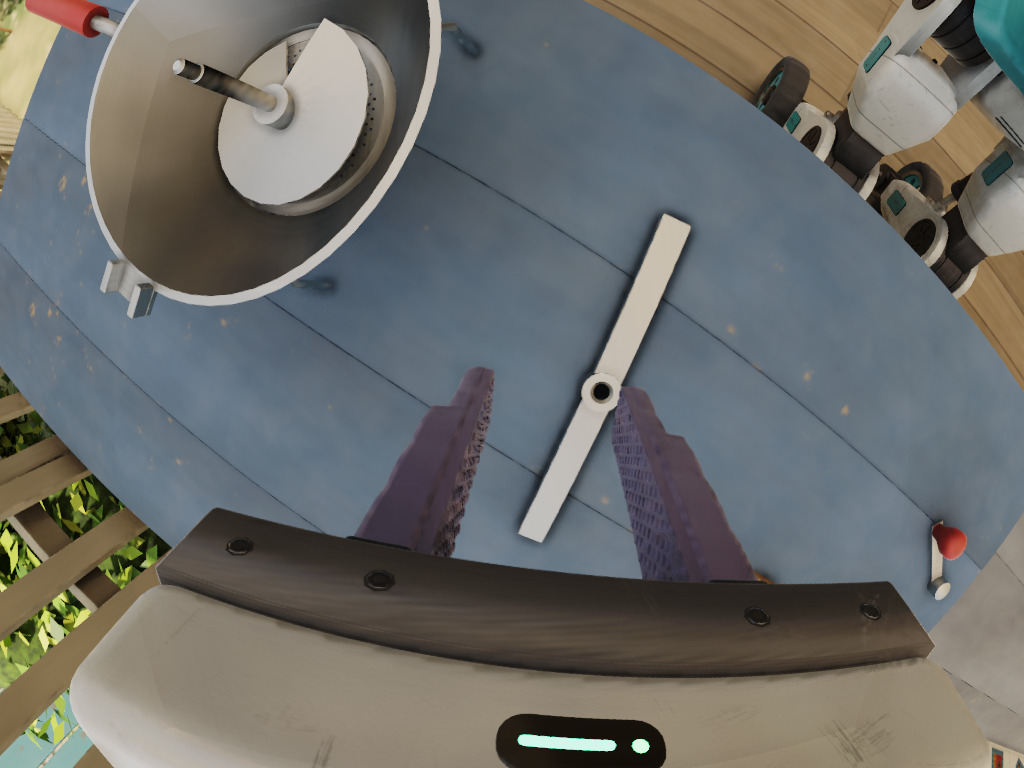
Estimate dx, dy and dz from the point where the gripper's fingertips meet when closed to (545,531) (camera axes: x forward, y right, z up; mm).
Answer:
(149, 7, -99)

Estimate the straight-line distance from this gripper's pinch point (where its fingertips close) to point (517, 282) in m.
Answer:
0.140

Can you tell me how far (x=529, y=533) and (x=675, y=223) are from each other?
0.775 feet

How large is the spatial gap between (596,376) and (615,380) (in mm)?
13

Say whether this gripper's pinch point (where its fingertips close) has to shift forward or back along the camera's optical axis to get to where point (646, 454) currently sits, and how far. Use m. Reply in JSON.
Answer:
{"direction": "back", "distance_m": 0.062}

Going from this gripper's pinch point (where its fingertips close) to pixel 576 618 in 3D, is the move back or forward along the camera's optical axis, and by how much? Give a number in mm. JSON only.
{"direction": "back", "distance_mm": 141}

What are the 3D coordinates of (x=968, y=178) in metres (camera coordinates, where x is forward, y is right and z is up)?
(0.564, 0.778, 0.350)

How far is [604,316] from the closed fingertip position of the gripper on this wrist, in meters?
0.136

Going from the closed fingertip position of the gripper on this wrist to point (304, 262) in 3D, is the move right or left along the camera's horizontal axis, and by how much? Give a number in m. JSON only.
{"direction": "left", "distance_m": 0.106}

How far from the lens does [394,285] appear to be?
335 millimetres

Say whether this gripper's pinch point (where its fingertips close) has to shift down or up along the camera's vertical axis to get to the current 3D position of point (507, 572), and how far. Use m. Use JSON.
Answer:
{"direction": "down", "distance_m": 0.021}

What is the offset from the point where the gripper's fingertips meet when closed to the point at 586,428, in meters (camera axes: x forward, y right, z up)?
(0.127, 0.032, -0.021)

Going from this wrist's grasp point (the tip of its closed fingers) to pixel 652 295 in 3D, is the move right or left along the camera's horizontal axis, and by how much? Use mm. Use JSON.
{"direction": "right", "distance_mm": 71}

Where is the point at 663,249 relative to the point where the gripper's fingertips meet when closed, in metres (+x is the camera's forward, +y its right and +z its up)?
(0.093, 0.077, 0.093)

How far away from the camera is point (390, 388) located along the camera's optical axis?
0.353 m

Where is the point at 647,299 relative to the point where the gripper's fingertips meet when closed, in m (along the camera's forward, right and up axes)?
(0.102, 0.068, 0.062)

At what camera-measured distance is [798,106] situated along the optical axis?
724 mm

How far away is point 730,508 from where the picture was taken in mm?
348

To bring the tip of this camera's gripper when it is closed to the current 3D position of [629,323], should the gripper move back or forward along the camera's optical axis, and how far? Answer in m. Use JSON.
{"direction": "forward", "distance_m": 0.107}
